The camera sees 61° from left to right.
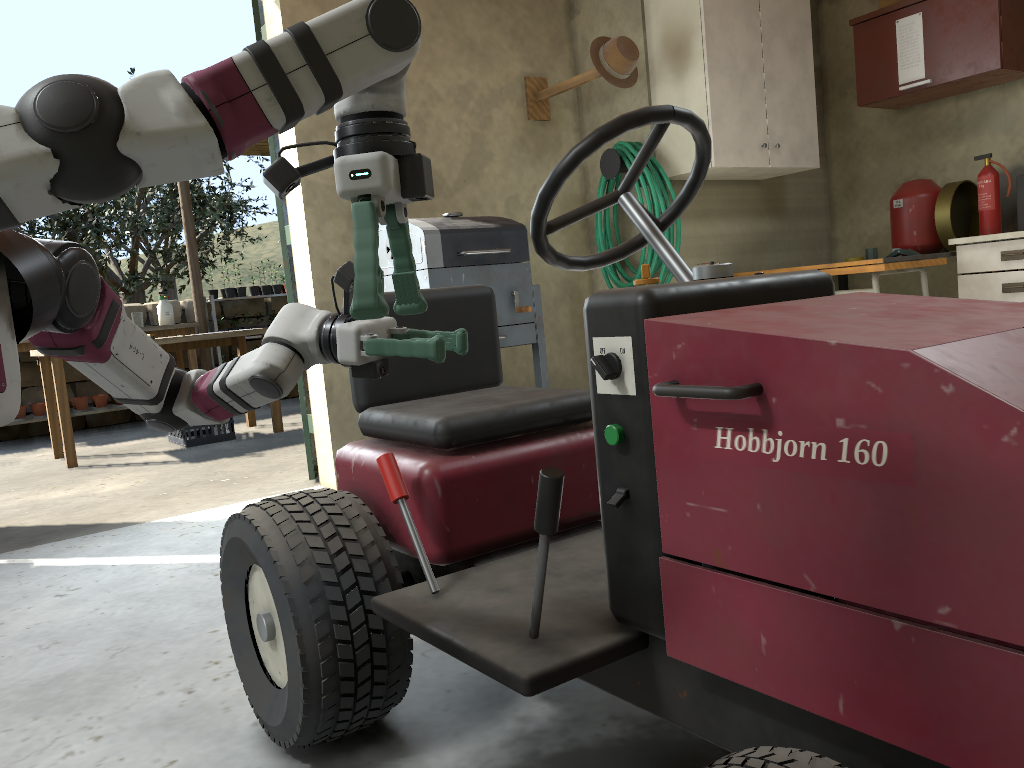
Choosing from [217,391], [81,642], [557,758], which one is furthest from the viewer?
[81,642]

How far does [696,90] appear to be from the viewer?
159.89 inches

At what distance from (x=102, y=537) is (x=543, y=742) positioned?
2586 mm

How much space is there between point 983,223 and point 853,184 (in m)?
0.998

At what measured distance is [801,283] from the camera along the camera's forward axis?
124.1 centimetres

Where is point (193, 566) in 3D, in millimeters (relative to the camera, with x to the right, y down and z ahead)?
(-1084, 621, 2941)

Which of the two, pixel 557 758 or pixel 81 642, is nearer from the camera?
pixel 557 758

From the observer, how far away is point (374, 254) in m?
0.693

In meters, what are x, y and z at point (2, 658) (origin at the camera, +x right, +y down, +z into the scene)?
(-1.323, 0.713, 2.245)

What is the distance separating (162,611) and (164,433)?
15.498 ft

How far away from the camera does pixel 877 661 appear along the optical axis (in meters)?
0.849

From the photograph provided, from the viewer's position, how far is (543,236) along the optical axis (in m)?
1.335

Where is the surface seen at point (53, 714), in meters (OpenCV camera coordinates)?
(-0.996, 0.718, 1.877)

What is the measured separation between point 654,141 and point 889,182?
4.080 m

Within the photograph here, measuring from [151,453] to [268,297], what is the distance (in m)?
3.053

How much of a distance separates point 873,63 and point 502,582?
400.4 cm

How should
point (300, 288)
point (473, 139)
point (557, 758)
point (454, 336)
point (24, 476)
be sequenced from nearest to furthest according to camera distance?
1. point (454, 336)
2. point (557, 758)
3. point (300, 288)
4. point (473, 139)
5. point (24, 476)

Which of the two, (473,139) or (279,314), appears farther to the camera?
(473,139)

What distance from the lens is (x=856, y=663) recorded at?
2.851ft

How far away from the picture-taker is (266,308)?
869.3cm

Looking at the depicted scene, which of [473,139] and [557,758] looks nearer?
[557,758]

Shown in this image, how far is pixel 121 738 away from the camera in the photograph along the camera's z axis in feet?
5.691

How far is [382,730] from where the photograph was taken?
1664mm
